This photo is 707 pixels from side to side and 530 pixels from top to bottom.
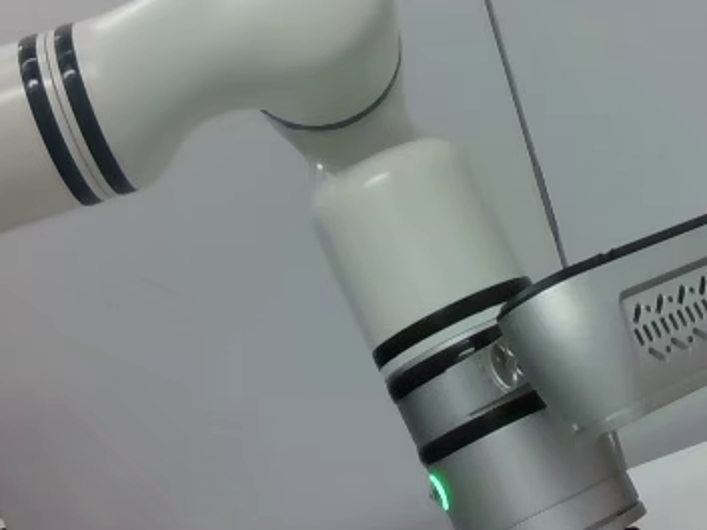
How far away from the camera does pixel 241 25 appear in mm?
397

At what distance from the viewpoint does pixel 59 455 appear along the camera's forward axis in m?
0.844

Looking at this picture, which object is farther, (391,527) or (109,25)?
(391,527)

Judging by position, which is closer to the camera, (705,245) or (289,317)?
(705,245)

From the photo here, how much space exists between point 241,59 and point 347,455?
487mm

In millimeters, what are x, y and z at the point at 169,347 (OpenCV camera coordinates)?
(-123, 55, 831)

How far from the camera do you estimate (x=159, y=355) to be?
832 millimetres

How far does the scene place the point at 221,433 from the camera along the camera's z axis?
0.841m

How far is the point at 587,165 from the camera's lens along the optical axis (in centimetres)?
82.2

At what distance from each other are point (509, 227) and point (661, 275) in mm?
472

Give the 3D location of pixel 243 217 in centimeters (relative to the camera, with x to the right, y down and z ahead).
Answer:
(-7.3, -3.2, 81.6)

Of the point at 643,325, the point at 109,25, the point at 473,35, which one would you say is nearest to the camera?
the point at 643,325

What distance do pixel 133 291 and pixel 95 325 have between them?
34mm

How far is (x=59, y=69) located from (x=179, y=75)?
0.041 metres

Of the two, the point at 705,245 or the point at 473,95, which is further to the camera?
the point at 473,95

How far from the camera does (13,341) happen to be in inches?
32.74

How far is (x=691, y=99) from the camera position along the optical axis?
31.98 inches

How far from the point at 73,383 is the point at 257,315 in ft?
0.426

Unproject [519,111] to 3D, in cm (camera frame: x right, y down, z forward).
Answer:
(11.3, -10.5, 81.7)

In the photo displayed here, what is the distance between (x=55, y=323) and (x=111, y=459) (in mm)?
100

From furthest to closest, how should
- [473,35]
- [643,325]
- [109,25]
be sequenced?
[473,35] → [109,25] → [643,325]

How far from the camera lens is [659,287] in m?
0.358

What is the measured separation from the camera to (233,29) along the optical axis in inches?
15.69
